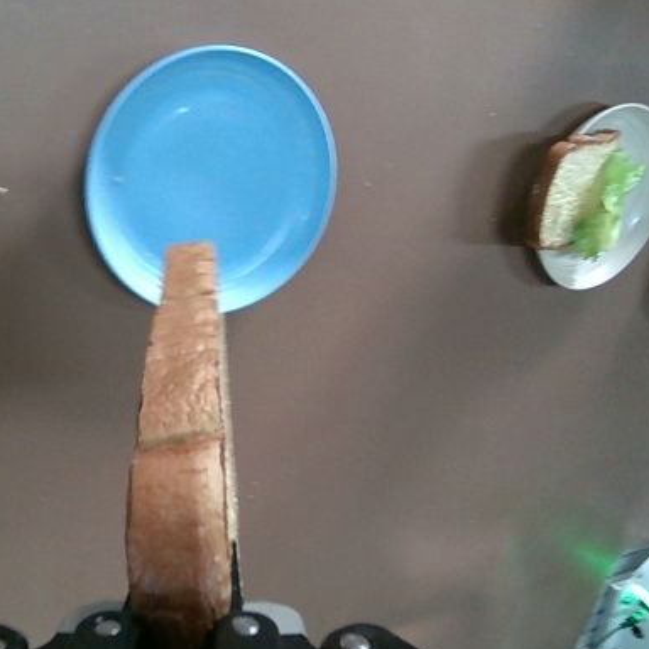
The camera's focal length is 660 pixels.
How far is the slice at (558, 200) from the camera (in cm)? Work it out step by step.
Actual size ≈ 11.5 cm
Opposite edges: (536, 248), (591, 133)
Apparent size = sqrt((591 - 536)^2 + (248 - 133)^2) = 127 px
Depth = focal length * actual size / apparent size = 660 * 11.5 / 127 = 59.8 cm
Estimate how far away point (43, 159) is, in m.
0.445
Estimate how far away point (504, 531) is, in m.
0.887
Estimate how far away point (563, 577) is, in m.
1.015
